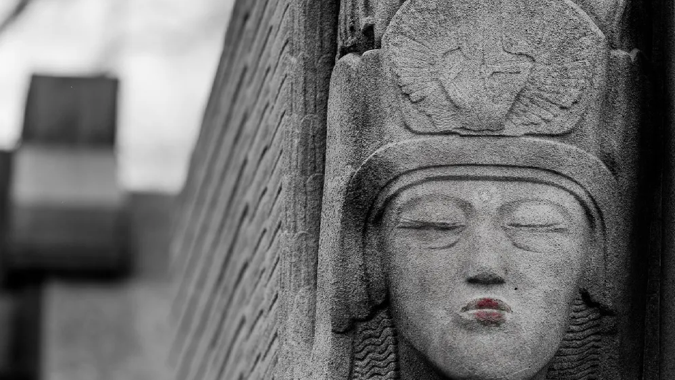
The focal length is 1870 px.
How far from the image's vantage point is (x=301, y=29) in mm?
6092

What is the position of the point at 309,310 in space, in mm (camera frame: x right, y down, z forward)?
(-89, 378, 5859)

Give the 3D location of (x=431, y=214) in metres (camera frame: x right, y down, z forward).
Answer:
(0.27, 0.07, 5.48)

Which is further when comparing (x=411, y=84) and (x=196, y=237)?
(x=196, y=237)

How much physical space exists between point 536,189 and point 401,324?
1.87 ft

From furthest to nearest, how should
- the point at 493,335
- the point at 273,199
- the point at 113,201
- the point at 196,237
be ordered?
the point at 113,201, the point at 196,237, the point at 273,199, the point at 493,335

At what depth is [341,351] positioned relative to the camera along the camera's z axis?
5706 mm

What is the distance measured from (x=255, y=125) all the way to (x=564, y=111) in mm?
2091

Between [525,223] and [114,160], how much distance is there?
6.70 m

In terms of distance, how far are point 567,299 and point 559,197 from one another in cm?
30

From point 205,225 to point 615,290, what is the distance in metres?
3.48

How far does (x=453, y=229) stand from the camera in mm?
5455

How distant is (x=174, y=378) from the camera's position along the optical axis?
30.4ft

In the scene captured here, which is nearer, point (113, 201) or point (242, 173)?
point (242, 173)

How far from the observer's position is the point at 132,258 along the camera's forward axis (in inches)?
471

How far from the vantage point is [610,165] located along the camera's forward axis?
18.4 feet

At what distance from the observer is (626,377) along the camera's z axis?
5.69 metres

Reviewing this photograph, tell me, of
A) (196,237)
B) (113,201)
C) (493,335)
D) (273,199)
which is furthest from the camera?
(113,201)

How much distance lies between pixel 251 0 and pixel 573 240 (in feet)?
8.48

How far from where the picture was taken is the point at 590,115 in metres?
5.57

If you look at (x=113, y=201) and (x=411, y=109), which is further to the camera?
(x=113, y=201)

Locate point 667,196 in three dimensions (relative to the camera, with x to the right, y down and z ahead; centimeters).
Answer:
(100, 2, 567)

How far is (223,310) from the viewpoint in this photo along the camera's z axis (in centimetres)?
791
